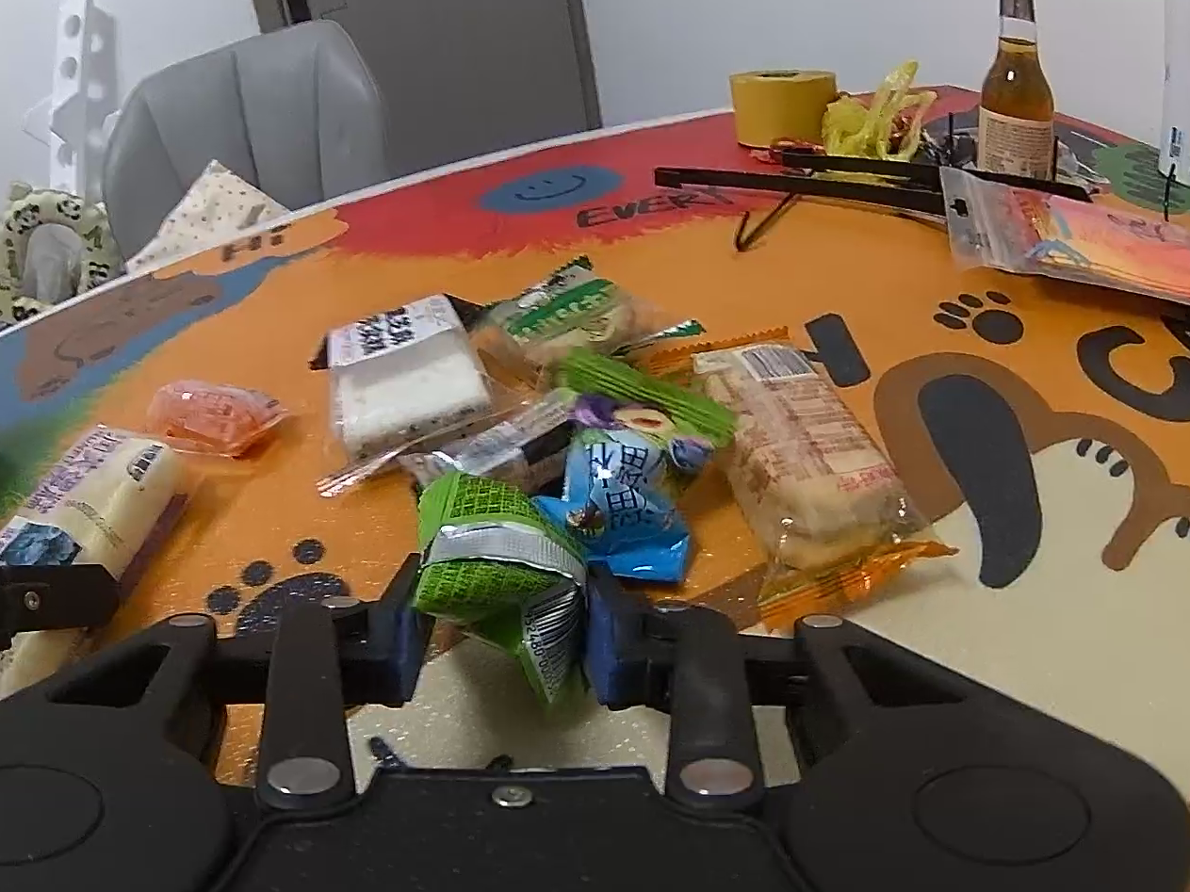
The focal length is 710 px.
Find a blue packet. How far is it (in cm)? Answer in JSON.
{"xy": [630, 465], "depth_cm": 17.5}
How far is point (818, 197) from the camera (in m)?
0.37
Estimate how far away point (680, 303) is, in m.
0.29
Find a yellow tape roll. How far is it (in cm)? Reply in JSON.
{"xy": [776, 104], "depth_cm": 43.5}
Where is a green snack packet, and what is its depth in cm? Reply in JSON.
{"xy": [499, 572], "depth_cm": 12.1}
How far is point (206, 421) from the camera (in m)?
0.25
